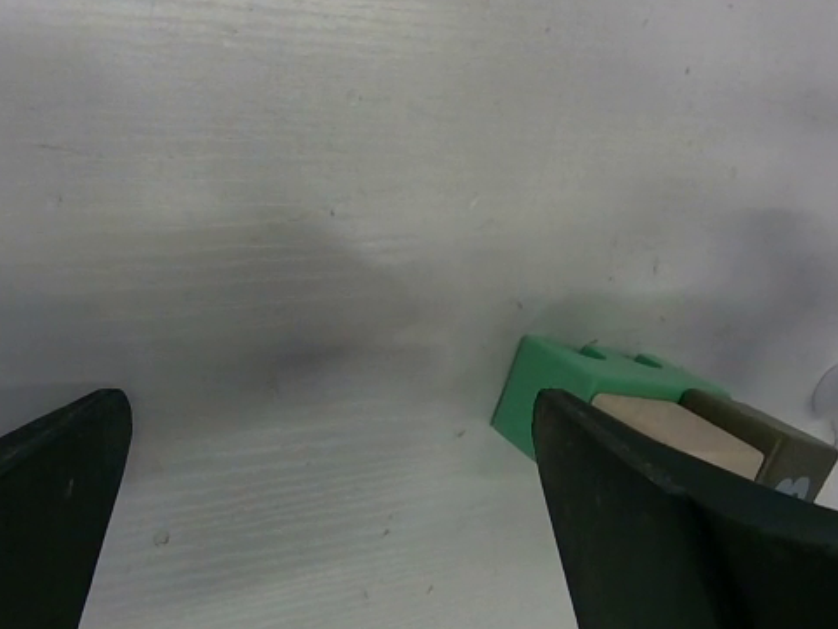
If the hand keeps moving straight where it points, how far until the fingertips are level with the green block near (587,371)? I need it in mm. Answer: 23 mm.
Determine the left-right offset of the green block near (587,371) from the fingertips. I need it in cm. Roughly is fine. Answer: Right: 6 cm.
